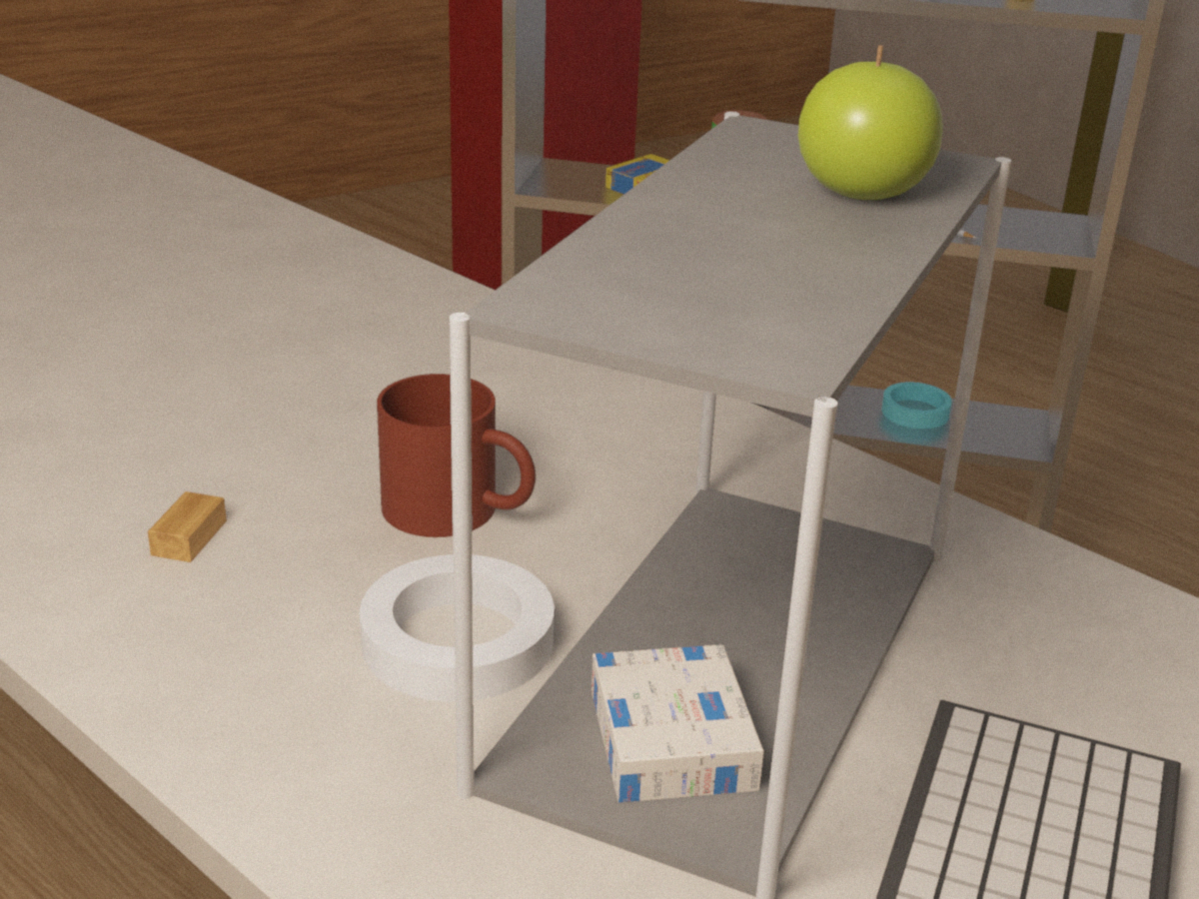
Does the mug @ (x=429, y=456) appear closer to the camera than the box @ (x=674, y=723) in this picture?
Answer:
No
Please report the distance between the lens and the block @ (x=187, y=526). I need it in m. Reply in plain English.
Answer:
The range from the camera to the block @ (x=187, y=526) is 0.971 meters.
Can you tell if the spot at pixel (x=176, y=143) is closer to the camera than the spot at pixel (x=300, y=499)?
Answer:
No
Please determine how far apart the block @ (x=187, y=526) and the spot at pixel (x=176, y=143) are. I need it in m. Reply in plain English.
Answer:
Measured point to point, the block @ (x=187, y=526) and the spot at pixel (x=176, y=143) are 2.635 meters apart.
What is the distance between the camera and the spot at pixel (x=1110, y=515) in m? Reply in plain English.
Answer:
In this image, the depth of the spot at pixel (x=1110, y=515) is roughly 2.512 meters.
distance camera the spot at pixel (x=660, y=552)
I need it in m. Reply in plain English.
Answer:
The distance between the camera and the spot at pixel (x=660, y=552) comes out to 0.986 meters.
